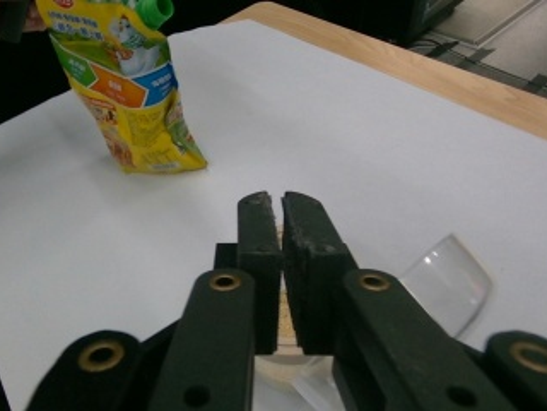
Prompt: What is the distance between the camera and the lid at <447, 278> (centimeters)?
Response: 29.8 cm.

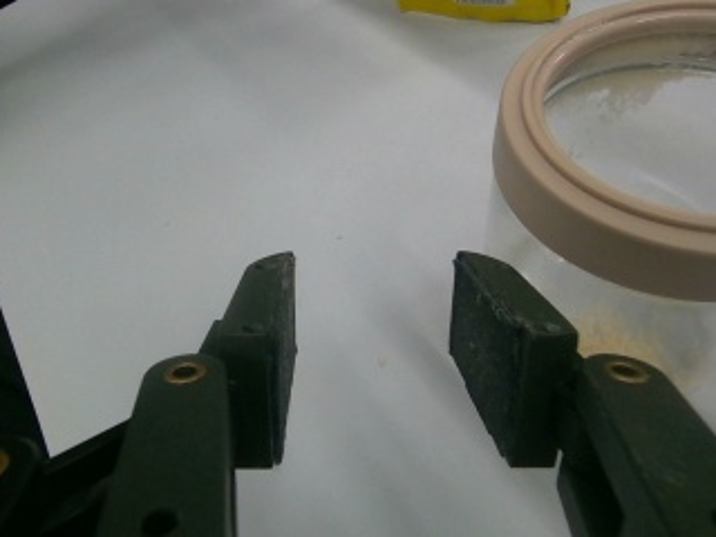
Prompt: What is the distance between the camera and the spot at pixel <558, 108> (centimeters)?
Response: 14.0 cm.

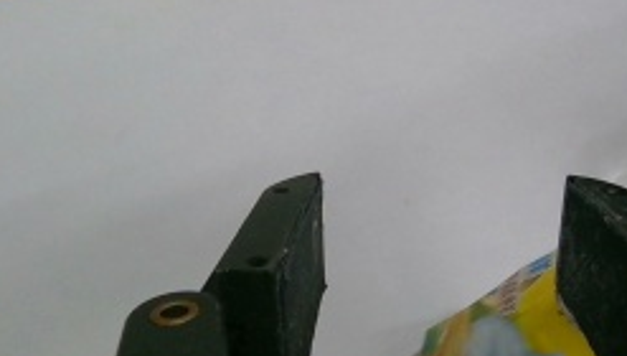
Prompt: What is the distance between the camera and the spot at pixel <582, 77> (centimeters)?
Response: 41.0 cm.

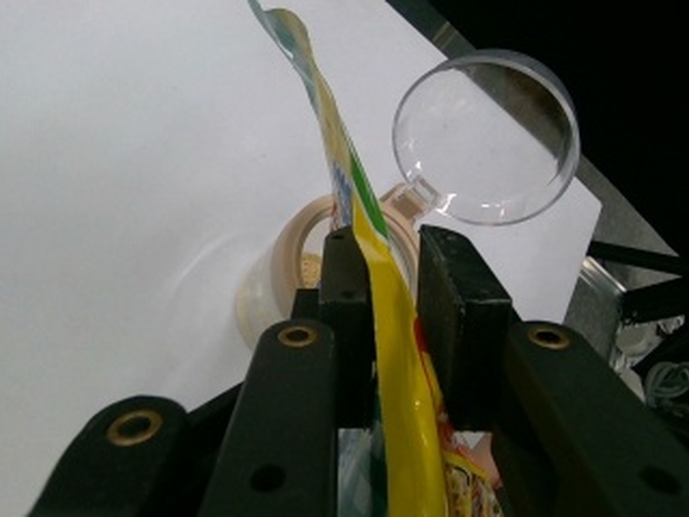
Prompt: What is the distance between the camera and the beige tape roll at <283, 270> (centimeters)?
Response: 20.6 cm.

